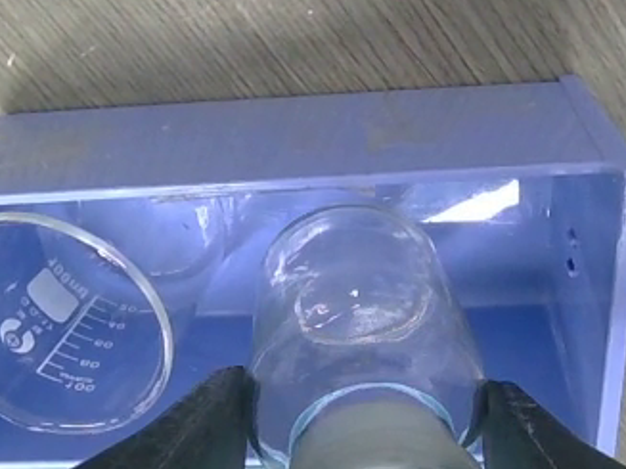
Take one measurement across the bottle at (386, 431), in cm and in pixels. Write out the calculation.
Real span: about 4.0 cm
Opposite edges: (253, 433), (473, 430)
Apparent span = sqrt((473 - 253)^2 + (433 - 430)^2) = 220 px
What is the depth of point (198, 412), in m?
0.117
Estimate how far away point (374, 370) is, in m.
0.130
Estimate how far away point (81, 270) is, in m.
0.227
